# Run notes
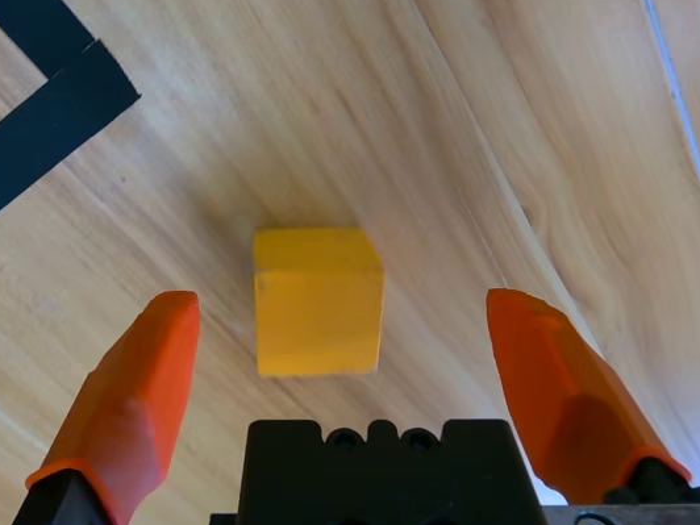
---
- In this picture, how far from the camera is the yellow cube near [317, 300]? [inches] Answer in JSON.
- {"answer_in": 6.2}
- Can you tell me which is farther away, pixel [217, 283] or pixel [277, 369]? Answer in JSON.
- {"answer": "pixel [217, 283]"}
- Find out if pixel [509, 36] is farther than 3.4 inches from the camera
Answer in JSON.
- {"answer": true}
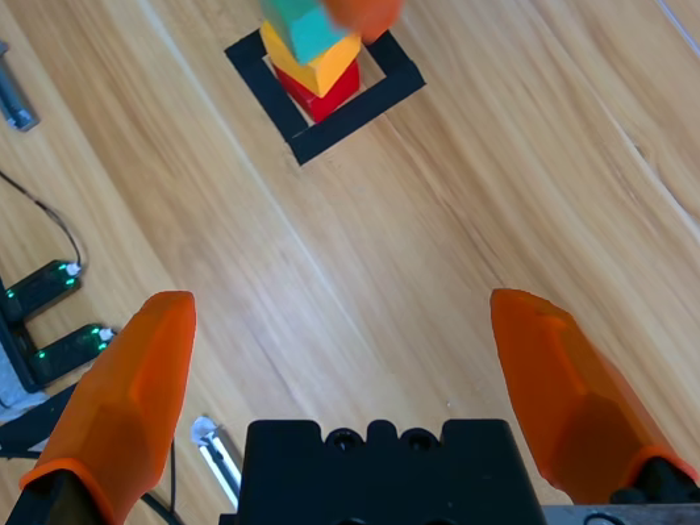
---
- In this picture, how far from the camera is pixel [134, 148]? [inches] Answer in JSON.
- {"answer_in": 14.3}
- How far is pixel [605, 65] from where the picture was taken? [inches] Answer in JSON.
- {"answer_in": 13.8}
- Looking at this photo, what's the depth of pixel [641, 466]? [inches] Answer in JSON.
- {"answer_in": 3.7}
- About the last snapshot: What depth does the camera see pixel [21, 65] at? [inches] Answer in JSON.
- {"answer_in": 14.7}
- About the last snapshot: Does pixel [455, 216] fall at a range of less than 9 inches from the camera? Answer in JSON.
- {"answer": false}
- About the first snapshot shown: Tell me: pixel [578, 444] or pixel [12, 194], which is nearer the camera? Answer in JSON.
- {"answer": "pixel [578, 444]"}
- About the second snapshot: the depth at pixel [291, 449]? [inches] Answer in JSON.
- {"answer_in": 3.0}
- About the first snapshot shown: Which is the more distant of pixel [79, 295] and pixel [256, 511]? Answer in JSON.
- {"answer": "pixel [79, 295]"}
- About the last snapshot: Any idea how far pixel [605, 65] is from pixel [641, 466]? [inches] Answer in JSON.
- {"answer_in": 12.9}
